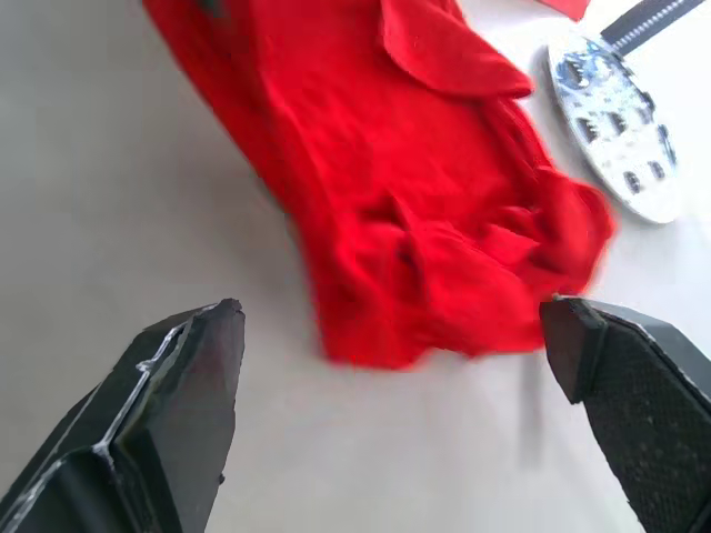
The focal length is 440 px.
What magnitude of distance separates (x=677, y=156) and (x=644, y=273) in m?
0.167

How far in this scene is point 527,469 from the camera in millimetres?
208

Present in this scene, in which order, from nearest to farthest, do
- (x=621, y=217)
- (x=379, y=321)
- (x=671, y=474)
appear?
(x=671, y=474), (x=379, y=321), (x=621, y=217)

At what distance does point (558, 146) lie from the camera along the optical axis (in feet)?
1.070

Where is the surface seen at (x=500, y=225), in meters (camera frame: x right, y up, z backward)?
(0.084, 0.023, -0.251)

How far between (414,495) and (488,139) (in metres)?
0.219

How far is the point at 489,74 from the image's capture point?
0.957 feet

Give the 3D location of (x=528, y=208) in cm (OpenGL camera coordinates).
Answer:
(10.8, 3.6, -27.0)

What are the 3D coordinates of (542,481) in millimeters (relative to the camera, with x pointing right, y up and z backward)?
(92, -105, -210)

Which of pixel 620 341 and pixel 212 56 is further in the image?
pixel 212 56

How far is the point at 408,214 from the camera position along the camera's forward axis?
21.4cm

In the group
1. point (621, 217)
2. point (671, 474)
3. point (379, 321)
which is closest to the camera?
point (671, 474)

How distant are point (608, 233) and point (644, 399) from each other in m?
0.221

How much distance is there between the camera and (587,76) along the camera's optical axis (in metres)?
0.379

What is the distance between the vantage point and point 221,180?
17.6 cm

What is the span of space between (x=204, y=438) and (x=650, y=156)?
45.2 cm

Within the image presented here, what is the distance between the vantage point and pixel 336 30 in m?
0.238

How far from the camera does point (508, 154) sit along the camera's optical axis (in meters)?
0.287

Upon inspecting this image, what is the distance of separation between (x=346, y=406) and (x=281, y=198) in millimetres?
91

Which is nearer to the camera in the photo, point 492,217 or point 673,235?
point 492,217

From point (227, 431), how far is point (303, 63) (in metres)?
0.190

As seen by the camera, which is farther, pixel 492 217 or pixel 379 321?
pixel 492 217

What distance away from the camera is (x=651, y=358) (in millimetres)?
67
